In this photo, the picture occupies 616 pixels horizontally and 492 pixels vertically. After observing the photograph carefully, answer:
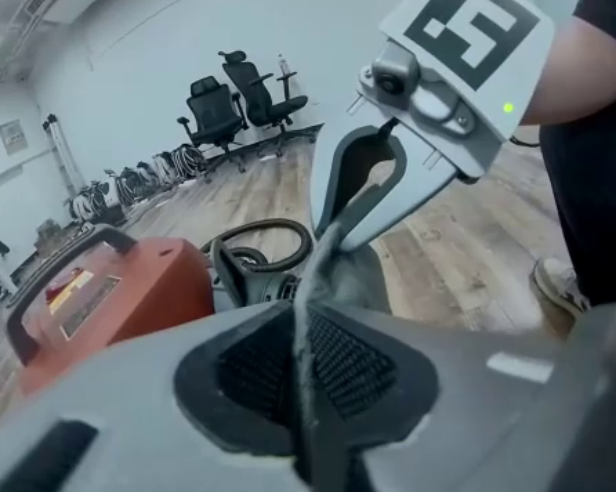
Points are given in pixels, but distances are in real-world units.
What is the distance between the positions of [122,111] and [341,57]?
10.166 ft

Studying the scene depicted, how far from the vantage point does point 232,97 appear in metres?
1.591

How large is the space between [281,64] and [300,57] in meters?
0.301

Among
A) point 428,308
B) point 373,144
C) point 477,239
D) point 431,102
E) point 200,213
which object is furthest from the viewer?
point 200,213

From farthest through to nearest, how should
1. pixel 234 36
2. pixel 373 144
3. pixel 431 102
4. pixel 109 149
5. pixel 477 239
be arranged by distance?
pixel 109 149 → pixel 234 36 → pixel 477 239 → pixel 373 144 → pixel 431 102

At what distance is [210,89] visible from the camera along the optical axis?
6.010 ft

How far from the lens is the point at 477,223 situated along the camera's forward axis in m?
0.624

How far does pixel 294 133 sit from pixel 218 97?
39.81 inches

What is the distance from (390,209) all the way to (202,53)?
295.2 centimetres

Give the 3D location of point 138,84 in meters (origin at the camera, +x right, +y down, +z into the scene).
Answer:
(-2.247, -2.018, 1.710)

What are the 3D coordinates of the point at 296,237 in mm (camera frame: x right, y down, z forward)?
(-45, -34, 810)

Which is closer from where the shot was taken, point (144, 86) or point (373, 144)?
point (373, 144)

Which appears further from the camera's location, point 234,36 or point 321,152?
point 234,36

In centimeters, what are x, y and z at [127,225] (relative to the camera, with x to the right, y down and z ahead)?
(-169.7, -11.4, 158.3)

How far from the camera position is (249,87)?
1.611 metres

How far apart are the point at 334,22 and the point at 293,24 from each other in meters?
0.481

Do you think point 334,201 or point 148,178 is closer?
point 334,201

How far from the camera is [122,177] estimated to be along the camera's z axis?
204.5cm

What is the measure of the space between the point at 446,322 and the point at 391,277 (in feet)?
0.640

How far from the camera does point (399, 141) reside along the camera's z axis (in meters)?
0.111

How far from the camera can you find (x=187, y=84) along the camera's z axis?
5.997 feet

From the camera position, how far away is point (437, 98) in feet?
0.280

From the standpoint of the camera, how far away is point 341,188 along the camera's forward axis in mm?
141
